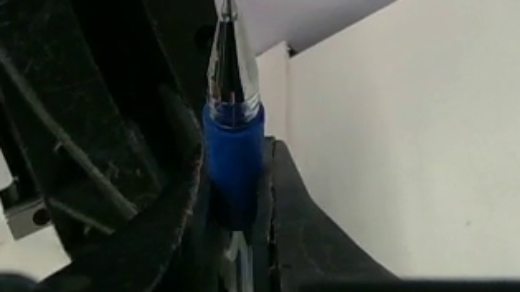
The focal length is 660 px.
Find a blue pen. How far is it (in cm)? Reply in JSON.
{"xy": [235, 116], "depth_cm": 10.9}
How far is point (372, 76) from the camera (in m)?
0.596
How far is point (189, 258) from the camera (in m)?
0.083
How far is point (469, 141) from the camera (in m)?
0.484
